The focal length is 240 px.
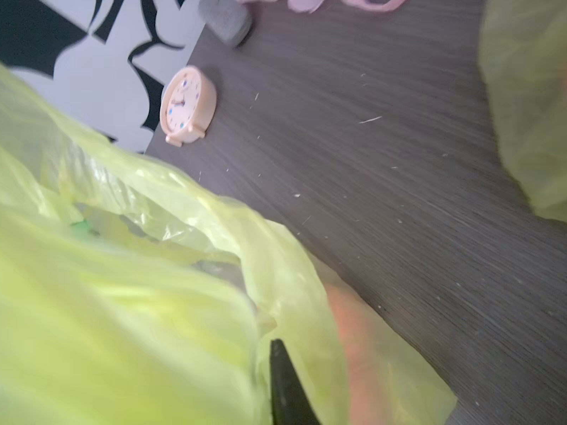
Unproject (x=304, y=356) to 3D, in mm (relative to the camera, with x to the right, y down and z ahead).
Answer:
(11, 74, 132)

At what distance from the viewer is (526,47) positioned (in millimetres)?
194

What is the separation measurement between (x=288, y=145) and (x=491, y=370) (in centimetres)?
28.7

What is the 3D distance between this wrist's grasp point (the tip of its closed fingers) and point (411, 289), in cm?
19.4

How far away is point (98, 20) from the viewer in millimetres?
418

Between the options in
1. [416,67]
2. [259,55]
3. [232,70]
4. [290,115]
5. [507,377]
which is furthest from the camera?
[232,70]

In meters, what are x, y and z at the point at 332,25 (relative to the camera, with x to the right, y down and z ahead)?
(0.063, -0.230, 0.324)

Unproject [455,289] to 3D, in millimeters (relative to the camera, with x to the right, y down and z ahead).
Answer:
(148, 63, 222)

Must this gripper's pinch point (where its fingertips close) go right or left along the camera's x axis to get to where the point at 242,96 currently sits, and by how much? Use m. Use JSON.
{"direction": "left", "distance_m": 0.061}

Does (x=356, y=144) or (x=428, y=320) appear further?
(x=356, y=144)

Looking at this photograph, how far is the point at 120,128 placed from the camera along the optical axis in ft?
1.762

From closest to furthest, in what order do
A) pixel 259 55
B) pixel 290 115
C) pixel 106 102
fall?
pixel 290 115
pixel 259 55
pixel 106 102

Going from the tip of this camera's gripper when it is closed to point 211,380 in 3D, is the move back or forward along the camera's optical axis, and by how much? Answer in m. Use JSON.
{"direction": "back", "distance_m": 0.026}

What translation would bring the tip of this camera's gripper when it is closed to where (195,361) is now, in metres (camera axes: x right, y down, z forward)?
(-0.047, 0.035, 0.048)

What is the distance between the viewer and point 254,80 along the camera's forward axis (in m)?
0.384

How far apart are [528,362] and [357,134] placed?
23.1cm

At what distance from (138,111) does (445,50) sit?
591 millimetres

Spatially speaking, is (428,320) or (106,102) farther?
(106,102)

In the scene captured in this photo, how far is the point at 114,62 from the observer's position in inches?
18.36

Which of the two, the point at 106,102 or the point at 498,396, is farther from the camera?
the point at 106,102

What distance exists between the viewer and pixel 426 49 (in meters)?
0.263

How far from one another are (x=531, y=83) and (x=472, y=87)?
1.94 inches

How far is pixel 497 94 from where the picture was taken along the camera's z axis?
21.6cm

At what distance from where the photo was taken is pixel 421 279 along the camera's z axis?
0.235 m

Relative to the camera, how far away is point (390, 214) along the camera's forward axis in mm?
257

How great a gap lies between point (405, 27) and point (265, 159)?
0.212 meters
